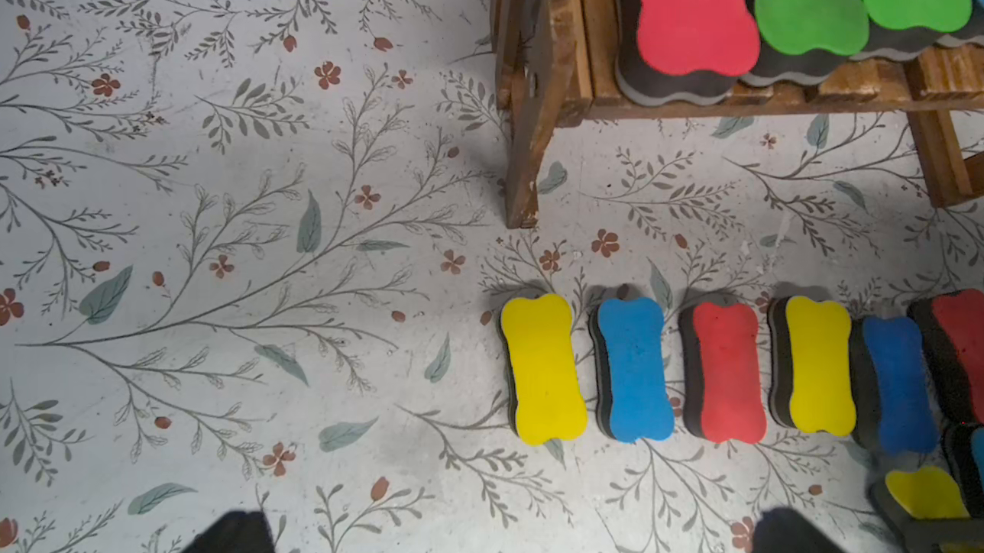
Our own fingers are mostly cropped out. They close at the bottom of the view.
| the yellow eraser at (536, 323) sideways distance from gripper | Right: 18 millimeters. |
| the blue eraser at (638, 415) lateral side relative to the gripper | Right. |
| the yellow eraser at (536, 323) offset from the jaw tips along pointing direction | 167 millimeters. |
| the blue eraser at (638, 415) approach-axis distance ahead of gripper | 142 millimeters. |
